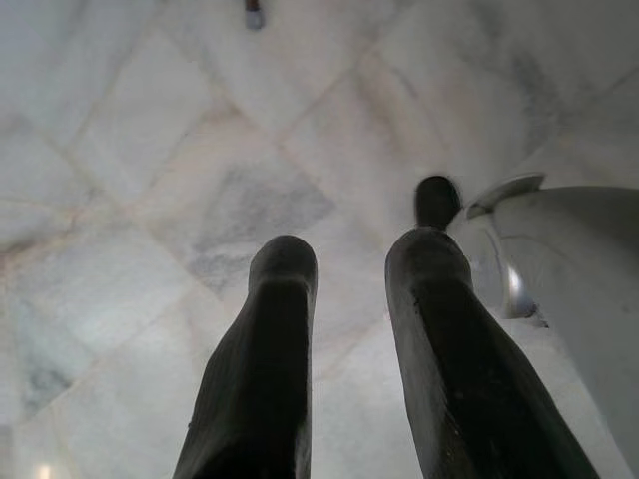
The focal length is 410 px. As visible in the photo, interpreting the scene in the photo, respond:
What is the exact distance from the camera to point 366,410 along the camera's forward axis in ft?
2.099

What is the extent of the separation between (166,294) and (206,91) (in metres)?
0.321

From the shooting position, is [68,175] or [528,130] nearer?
[528,130]

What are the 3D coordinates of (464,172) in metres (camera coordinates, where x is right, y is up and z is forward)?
(0.204, 0.097, 0.581)

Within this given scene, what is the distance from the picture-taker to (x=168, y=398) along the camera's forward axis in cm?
67.2

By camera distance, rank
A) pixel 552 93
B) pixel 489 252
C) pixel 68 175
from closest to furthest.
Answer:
pixel 489 252, pixel 552 93, pixel 68 175

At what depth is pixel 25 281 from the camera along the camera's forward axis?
66.7 cm

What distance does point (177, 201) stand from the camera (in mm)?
625

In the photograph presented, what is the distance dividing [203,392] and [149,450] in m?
0.746

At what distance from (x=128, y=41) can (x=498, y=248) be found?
60.5 centimetres

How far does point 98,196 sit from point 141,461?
455 mm

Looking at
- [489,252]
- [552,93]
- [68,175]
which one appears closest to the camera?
[489,252]

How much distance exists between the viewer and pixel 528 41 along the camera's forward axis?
21.80 inches

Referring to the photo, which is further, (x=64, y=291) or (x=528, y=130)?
(x=64, y=291)

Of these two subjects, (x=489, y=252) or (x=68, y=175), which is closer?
(x=489, y=252)

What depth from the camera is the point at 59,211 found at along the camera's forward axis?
0.645 meters

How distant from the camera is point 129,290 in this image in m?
0.653

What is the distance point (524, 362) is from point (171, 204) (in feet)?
2.051

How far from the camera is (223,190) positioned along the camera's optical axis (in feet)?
2.021

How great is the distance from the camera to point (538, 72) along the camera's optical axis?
0.557 m

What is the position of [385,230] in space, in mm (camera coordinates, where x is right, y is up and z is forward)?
(94, 14, 603)

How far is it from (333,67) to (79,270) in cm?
51.4

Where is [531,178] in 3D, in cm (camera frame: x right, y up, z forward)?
(15.2, 4.5, 29.4)
